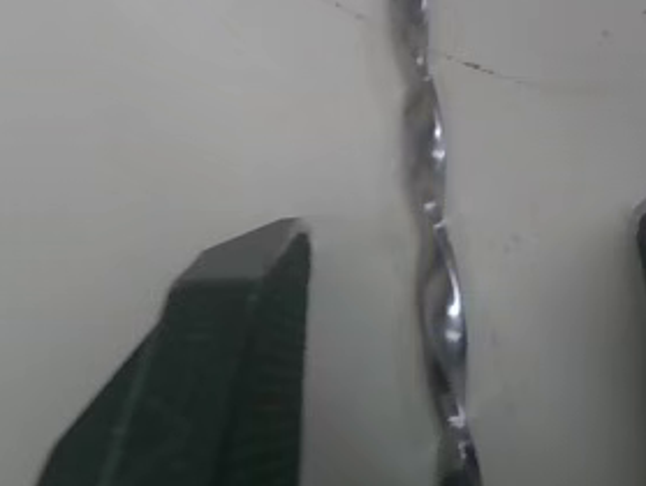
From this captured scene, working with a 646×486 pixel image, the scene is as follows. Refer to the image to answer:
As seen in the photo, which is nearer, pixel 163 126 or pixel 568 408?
pixel 568 408

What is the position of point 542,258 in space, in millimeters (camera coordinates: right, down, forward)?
(25, 2, 102)

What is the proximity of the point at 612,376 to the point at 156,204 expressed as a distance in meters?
0.056

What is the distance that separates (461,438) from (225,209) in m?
0.038

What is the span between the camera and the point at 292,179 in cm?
11.1

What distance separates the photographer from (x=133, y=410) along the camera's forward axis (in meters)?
0.068

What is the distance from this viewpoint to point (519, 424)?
0.313 ft

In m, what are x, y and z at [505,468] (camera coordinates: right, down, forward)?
(0.019, 0.023, 0.094)

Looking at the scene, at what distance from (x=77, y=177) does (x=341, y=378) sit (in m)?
0.042

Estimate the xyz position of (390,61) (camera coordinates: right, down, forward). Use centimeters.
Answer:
(0.9, -2.3, 11.5)

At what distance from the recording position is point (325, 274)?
0.105 metres

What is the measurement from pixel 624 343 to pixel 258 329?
44 millimetres

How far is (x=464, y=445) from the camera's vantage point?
0.096 m

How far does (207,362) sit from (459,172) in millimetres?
49

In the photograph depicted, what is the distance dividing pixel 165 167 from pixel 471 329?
4.2cm

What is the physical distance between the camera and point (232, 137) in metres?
0.114

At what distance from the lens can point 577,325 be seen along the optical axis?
9.9cm

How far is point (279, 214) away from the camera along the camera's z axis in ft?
0.357

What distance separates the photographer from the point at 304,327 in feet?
0.324
